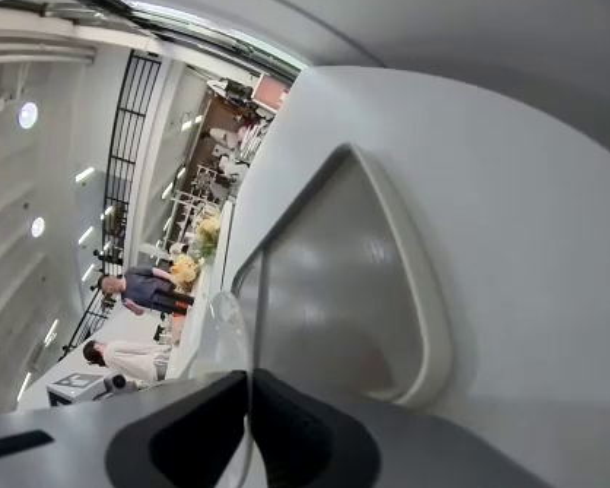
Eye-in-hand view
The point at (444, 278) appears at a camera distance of 0.119 m.
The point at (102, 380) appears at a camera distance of 0.171 m.
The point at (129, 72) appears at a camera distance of 3.093 m.
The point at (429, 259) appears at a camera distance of 0.132 m.
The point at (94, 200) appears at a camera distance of 3.974 m.
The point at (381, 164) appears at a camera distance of 0.205 m.
